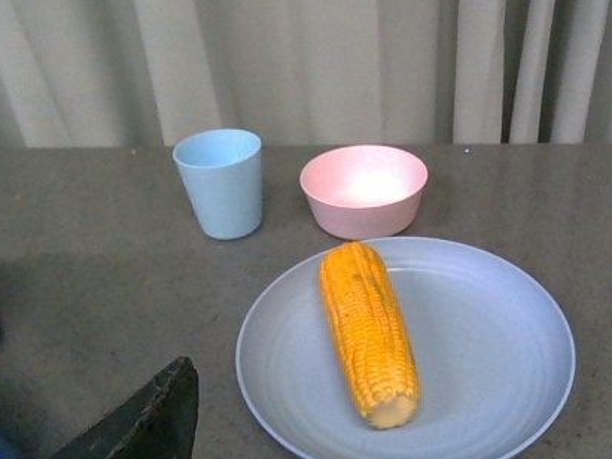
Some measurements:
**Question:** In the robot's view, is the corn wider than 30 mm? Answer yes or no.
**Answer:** Yes

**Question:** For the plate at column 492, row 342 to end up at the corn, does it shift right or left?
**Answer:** Left

